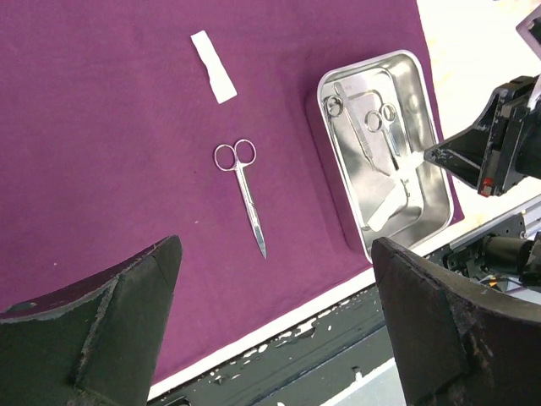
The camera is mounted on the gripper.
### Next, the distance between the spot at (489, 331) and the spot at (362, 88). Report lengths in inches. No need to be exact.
Looks like 16 inches.

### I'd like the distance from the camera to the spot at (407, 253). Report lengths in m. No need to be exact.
The spot at (407, 253) sits about 0.12 metres away.

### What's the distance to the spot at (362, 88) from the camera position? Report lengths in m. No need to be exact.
0.43 metres from the camera.

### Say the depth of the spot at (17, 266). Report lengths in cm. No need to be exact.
About 29 centimetres from the camera.

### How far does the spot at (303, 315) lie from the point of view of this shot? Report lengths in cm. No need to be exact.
Looks like 42 centimetres.

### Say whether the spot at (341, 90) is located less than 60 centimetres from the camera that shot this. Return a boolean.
True

